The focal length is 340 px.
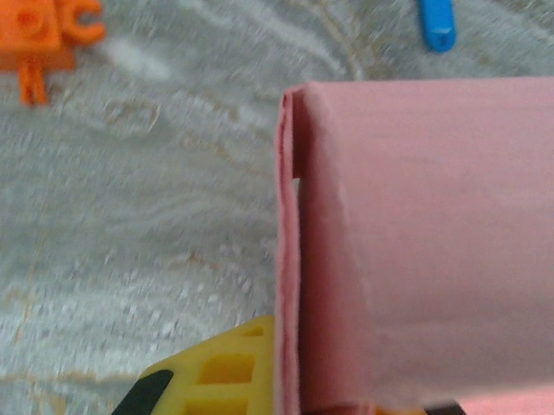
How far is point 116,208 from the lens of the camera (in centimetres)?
14.3

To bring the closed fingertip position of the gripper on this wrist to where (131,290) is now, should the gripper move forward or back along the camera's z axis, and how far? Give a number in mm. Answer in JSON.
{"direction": "forward", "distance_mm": 50}

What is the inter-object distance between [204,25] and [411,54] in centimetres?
11.4

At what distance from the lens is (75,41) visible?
134 millimetres

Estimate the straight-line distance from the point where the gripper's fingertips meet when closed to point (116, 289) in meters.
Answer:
0.085

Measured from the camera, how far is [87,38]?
0.436 ft

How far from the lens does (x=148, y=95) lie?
0.491ft

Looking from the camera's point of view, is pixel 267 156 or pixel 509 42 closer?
pixel 267 156

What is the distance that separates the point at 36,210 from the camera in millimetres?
135

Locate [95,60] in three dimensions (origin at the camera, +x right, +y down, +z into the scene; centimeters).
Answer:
(-8.0, -6.3, 14.5)

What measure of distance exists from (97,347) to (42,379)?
2.1 cm

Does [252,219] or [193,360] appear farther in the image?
[252,219]

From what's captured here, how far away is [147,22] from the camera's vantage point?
0.497 ft

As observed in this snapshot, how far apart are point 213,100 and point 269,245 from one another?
7.3 centimetres

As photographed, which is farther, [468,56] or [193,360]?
[468,56]

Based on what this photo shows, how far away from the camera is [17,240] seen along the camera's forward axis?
133 mm

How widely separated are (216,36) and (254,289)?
0.120 m

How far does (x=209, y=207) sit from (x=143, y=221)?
29mm

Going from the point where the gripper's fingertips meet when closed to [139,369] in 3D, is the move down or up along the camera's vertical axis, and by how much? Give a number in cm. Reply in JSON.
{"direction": "down", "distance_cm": 3.3}

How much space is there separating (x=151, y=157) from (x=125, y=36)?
55 millimetres

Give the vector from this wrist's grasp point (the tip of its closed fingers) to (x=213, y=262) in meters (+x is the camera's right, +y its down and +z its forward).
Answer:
(-0.032, -0.011, 0.060)

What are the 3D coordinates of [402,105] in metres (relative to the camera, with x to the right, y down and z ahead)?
(0.028, -0.024, 0.078)

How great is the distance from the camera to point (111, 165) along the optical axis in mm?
144

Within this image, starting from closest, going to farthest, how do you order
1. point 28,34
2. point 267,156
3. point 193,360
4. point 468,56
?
point 193,360
point 28,34
point 267,156
point 468,56

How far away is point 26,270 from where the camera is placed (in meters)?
0.133

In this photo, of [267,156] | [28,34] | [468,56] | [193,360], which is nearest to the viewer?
[193,360]

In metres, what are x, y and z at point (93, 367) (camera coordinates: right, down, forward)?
(-0.076, 0.065, 0.137)
